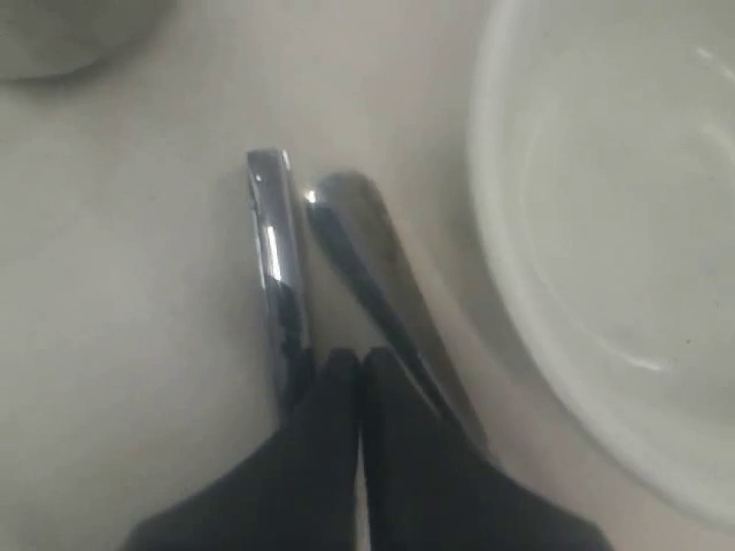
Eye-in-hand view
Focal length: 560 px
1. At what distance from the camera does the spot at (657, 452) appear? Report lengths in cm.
8.9
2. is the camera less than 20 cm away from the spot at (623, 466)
yes
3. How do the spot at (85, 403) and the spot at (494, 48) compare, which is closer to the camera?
spot at (494, 48)
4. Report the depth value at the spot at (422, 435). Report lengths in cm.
7.9
